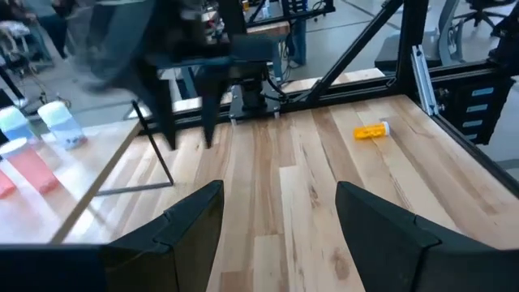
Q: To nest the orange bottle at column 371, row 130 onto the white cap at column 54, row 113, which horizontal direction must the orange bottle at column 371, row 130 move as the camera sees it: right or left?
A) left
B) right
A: A
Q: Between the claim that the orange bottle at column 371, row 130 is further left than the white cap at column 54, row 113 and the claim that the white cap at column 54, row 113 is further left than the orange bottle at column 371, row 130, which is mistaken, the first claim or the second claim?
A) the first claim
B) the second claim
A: A
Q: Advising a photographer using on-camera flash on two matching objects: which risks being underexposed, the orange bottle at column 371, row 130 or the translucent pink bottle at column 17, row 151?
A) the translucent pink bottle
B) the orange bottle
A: B
